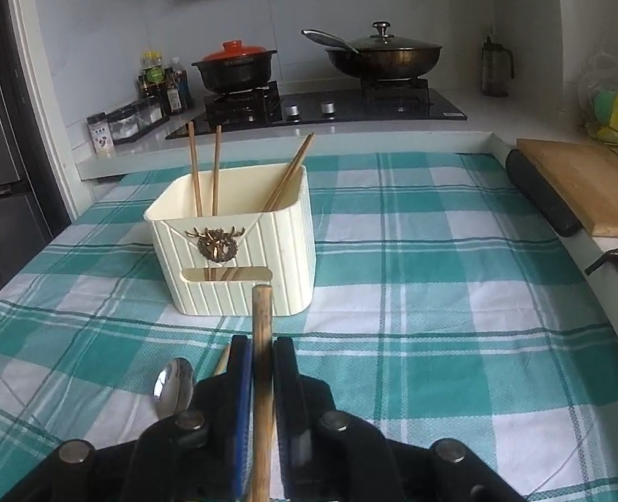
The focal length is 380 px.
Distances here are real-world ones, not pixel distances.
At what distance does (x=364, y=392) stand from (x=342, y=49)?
80.3 cm

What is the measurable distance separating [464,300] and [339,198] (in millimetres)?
299

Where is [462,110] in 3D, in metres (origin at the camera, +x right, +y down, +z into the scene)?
(0.402, -0.353, 0.863)

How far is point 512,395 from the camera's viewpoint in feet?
0.908

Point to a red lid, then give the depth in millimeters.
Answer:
(232, 51), 925 millimeters

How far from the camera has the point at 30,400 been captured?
29.6 centimetres

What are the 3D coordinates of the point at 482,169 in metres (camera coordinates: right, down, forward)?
(0.343, -0.154, 0.668)

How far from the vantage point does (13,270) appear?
3.490ft

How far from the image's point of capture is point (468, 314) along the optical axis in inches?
14.51

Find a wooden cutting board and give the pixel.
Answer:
[603, 196]

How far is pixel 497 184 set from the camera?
61.1 cm

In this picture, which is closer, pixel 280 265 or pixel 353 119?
pixel 280 265

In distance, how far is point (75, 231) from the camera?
2.090 ft

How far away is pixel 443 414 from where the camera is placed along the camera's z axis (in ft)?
0.906

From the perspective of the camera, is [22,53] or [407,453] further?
[22,53]

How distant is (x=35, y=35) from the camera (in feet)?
2.067

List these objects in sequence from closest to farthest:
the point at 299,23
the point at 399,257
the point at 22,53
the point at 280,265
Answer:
the point at 280,265
the point at 399,257
the point at 22,53
the point at 299,23

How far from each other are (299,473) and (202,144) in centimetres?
82.4

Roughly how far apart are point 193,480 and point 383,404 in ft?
0.847
